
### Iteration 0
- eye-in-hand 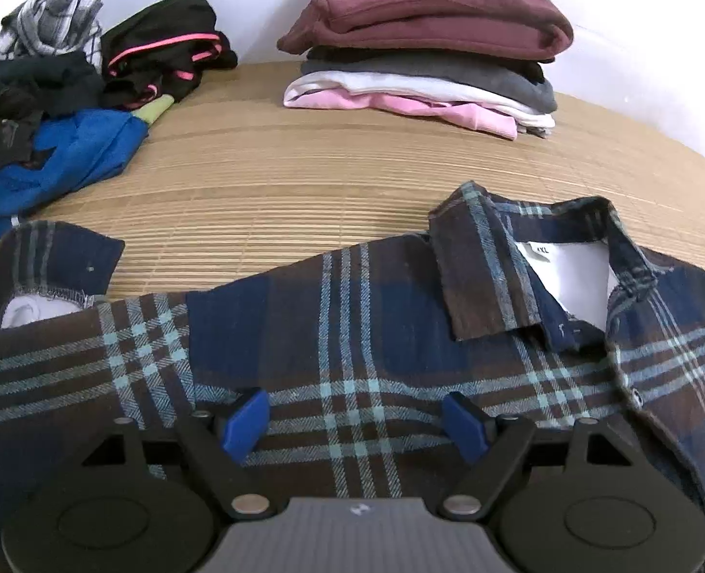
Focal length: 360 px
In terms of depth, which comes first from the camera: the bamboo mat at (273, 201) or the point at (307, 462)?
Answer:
the point at (307, 462)

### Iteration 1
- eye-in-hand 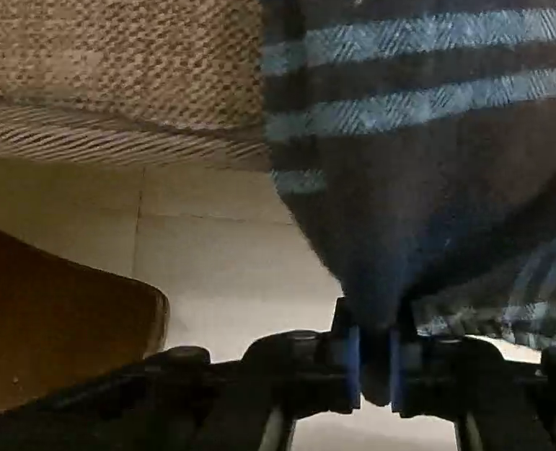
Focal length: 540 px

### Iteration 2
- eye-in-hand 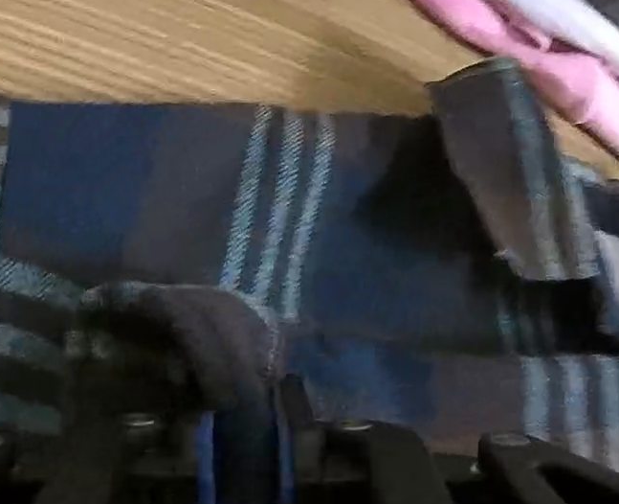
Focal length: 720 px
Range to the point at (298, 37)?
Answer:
26.9 cm
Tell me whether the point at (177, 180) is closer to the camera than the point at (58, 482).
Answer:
no
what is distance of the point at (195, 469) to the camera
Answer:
9.6 cm
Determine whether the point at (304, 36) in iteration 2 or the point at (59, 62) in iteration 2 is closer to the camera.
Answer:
the point at (59, 62) in iteration 2

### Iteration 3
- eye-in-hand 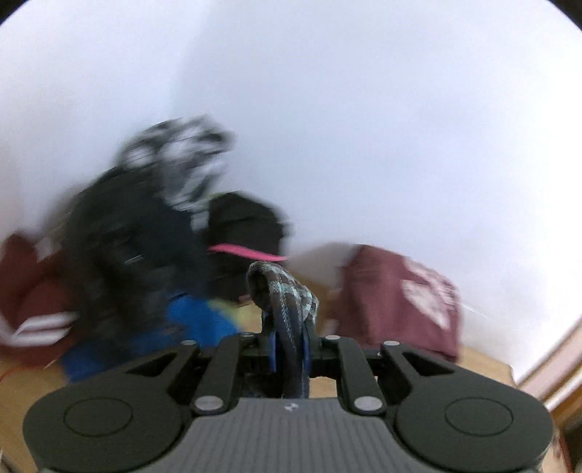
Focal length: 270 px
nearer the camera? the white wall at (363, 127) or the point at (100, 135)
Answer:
the point at (100, 135)
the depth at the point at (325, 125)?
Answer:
57.3 cm

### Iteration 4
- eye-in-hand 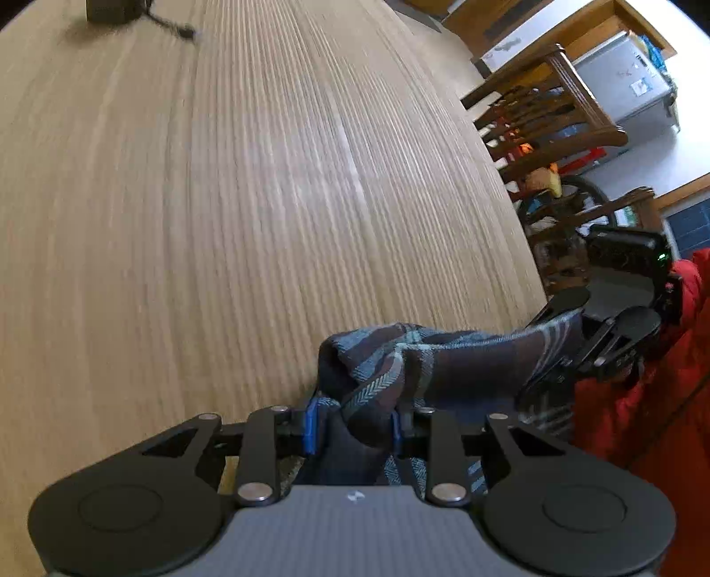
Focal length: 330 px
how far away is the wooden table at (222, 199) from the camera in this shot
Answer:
19.8 cm
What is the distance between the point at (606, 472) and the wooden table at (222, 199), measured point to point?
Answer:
23.2 cm
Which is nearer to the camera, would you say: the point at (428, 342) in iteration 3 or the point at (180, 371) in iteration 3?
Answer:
the point at (180, 371) in iteration 3
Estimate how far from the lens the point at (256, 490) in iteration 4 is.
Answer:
6.0 cm
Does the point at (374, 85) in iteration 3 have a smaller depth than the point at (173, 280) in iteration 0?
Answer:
no
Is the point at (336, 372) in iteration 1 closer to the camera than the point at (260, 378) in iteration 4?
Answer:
yes
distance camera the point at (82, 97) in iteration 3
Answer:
27.9 cm
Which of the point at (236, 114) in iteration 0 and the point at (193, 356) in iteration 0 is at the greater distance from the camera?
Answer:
the point at (236, 114) in iteration 0
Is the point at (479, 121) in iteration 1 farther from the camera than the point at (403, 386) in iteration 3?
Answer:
yes
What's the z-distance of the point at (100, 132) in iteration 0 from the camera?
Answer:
30.6 cm
